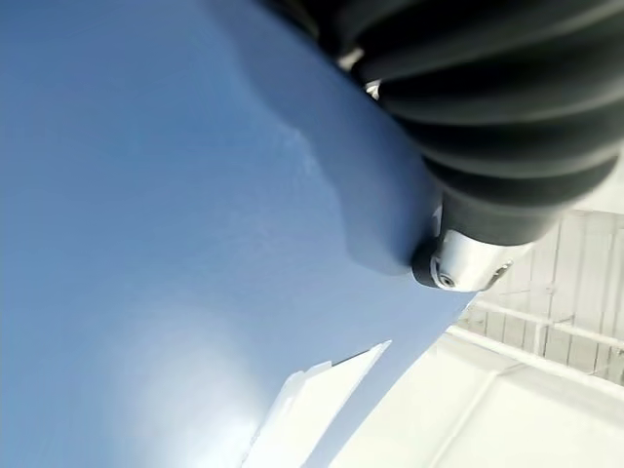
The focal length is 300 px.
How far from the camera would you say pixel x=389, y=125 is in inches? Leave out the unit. 3.0
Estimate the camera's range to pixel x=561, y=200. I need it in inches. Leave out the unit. 2.6
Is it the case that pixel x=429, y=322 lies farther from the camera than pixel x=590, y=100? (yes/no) Yes
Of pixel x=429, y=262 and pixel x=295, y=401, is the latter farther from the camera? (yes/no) Yes
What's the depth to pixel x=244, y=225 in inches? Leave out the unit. 2.8
